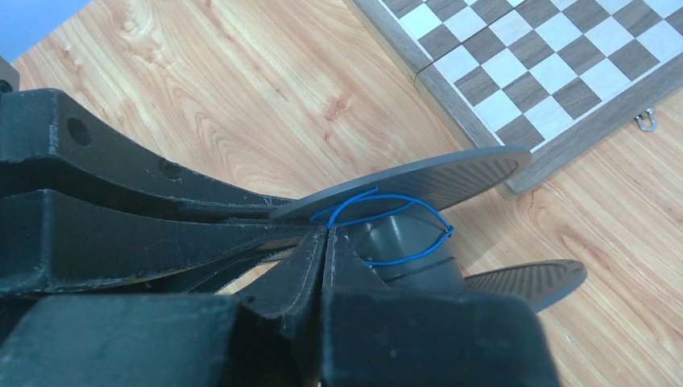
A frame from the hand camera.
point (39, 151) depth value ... 7.7cm
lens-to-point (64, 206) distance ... 7.7cm
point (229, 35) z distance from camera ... 39.0cm
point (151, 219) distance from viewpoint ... 10.2cm
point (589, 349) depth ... 28.5cm
